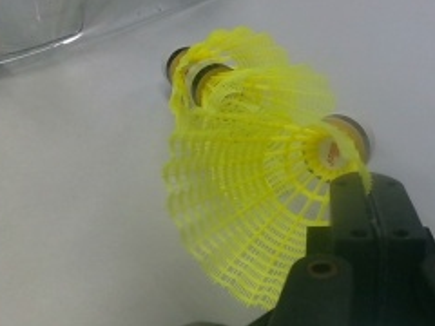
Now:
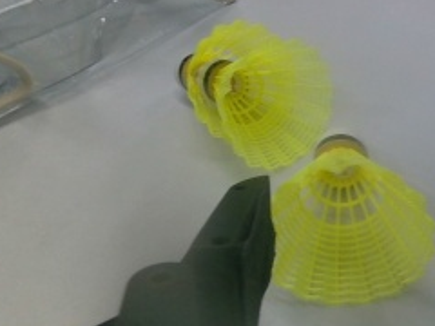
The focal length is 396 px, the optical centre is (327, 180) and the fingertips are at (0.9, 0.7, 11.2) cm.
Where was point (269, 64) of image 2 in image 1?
[269, 80]
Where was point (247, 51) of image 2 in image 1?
[246, 57]
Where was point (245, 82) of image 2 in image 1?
[239, 95]
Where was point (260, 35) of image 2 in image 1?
[263, 45]
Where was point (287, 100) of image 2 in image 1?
[280, 118]
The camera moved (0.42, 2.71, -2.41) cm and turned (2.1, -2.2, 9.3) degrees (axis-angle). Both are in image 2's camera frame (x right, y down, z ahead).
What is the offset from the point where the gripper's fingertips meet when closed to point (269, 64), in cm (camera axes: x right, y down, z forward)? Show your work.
Same point in image 1: (269, 80)
Lens distortion: small
Without the rotation = (269, 80) rotated by (-2.1, 2.2, -9.3) degrees = (271, 105)
Shift in y = 105 - 64 = 41 px
Pixels from centre = 105 - 180 = -75 px
Depth = (focal length * move down - pixels from centre * move ahead) / shift = (396 * 2.71 - (-75) * (-2.41)) / 41 = (1073.16 - 180.75) / 41 = 892.41 / 41 = 21.8 cm
Right of the camera = (x - centre x) * depth / focal length = (269 - 327) * 21.8 / 396 = -3.2 cm
Down from the camera = (y - centre y) * depth / focal length = (64 - 180) * 21.8 / 396 = -6.4 cm
Offset = (right, down, depth) - fingertips = (-3.2, -6.4, 21.8) - (0.9, 0.7, 11.2) = (-4.1, -7.1, 10.6) cm
Would the fingertips close on that exact spot? no
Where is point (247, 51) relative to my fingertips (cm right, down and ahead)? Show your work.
Same point in image 1: (246, 57)
Lens distortion: small
Without the rotation = (246, 57) rotated by (-2.1, 2.2, -9.3) degrees = (245, 87)
Shift in y = 87 - 51 = 36 px
Pixels from centre = 87 - 180 = -93 px
Depth = (focal length * move down - pixels from centre * move ahead) / shift = (396 * 2.71 - (-93) * (-2.41)) / 36 = (1073.16 - 224.13) / 36 = 849.03 / 36 = 23.6 cm
Right of the camera = (x - centre x) * depth / focal length = (247 - 327) * 23.6 / 396 = -4.8 cm
Down from the camera = (y - centre y) * depth / focal length = (51 - 180) * 23.6 / 396 = -7.7 cm
Offset = (right, down, depth) - fingertips = (-4.8, -7.7, 23.6) - (0.9, 0.7, 11.2) = (-5.7, -8.4, 12.4) cm
Would the fingertips close on that exact spot? no
